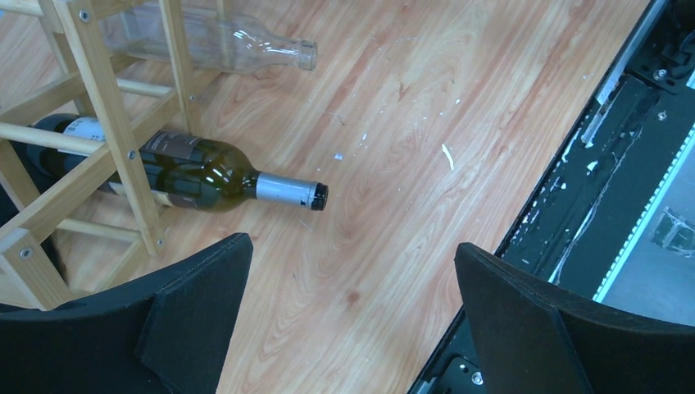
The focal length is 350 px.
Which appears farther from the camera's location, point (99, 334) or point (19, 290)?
point (19, 290)

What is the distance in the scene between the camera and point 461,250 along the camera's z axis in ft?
0.465

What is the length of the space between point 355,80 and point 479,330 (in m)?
0.388

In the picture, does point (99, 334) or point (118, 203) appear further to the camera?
point (118, 203)

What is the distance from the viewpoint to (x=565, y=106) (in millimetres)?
443

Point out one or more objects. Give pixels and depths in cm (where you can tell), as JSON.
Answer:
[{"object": "clear empty bottle", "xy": [221, 45]}, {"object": "dark green wine bottle", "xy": [205, 168], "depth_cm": 33.4}]

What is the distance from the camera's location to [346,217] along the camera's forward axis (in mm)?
437

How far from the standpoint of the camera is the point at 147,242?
33.9 centimetres

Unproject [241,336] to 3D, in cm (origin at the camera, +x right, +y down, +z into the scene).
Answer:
(-13.7, 16.5, 42.9)

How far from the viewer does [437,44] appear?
45.2cm

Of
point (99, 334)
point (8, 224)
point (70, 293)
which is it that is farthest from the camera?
point (70, 293)

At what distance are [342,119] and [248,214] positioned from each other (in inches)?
6.56

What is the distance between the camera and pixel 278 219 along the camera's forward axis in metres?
0.439

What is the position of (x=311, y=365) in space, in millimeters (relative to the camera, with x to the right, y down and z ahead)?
(-52, 199, 425)

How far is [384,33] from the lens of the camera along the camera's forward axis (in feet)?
1.489

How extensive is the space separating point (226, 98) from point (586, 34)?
0.469 m

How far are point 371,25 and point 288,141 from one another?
0.185m

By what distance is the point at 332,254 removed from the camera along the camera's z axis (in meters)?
0.434
